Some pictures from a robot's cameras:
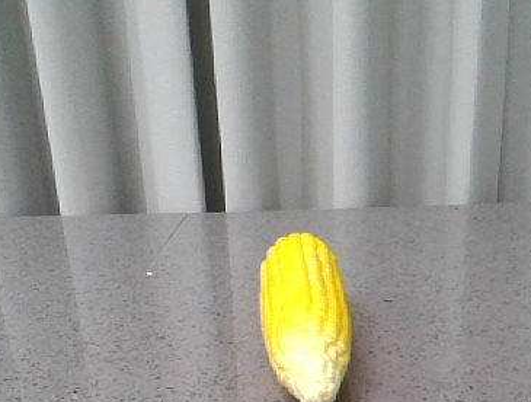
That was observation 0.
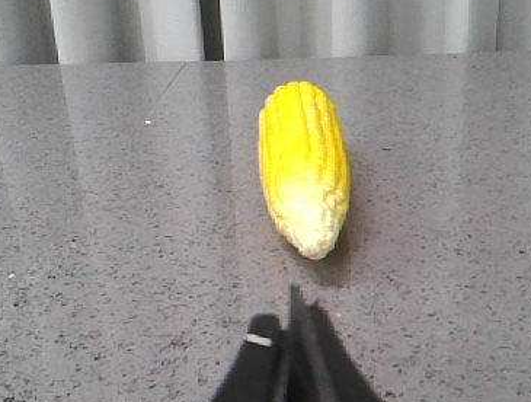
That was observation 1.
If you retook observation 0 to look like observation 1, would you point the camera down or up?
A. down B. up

A

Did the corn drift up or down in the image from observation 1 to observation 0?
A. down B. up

A

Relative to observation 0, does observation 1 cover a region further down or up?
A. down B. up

A

